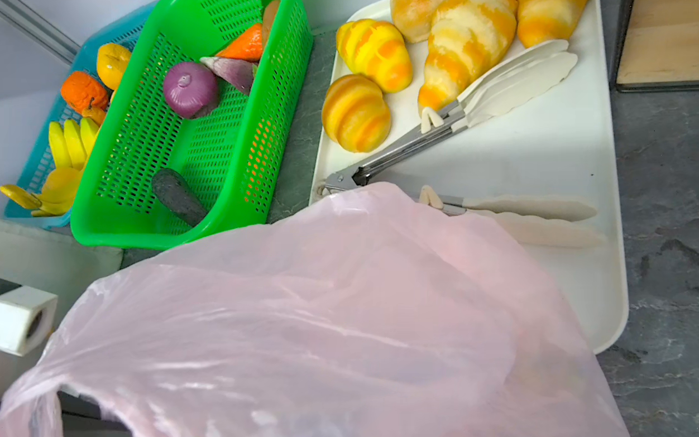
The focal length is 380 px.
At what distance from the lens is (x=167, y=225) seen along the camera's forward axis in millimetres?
523

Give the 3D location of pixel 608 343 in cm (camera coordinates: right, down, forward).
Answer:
(16.4, 7.5, 23.3)

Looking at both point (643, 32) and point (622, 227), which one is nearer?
point (622, 227)

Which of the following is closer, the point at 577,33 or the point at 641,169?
the point at 641,169

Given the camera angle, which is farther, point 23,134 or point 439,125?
point 23,134

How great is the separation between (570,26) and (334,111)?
21.5 centimetres

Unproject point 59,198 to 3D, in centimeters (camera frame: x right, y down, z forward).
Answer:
(-41.4, -2.4, 53.9)

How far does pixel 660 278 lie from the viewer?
9.56 inches

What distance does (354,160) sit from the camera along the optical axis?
1.342 ft

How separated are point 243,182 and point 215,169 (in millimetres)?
168

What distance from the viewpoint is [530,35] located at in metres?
0.338

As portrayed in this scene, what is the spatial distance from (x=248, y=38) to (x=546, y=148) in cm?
41.6

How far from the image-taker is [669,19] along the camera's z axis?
0.294 metres

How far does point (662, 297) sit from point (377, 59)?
313 millimetres

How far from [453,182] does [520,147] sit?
6.0 centimetres

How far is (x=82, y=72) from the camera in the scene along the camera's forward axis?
664 millimetres

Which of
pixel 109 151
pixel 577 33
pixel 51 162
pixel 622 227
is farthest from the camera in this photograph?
pixel 51 162

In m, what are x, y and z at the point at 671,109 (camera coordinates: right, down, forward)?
(0.235, -0.074, 0.282)

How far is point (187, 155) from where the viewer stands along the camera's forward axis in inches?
22.07

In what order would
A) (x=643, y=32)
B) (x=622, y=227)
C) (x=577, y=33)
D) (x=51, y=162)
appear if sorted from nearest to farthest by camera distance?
1. (x=622, y=227)
2. (x=643, y=32)
3. (x=577, y=33)
4. (x=51, y=162)

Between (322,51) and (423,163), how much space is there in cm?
24.6

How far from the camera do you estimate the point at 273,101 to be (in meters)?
0.421

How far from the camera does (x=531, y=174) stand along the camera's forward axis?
1.008 ft
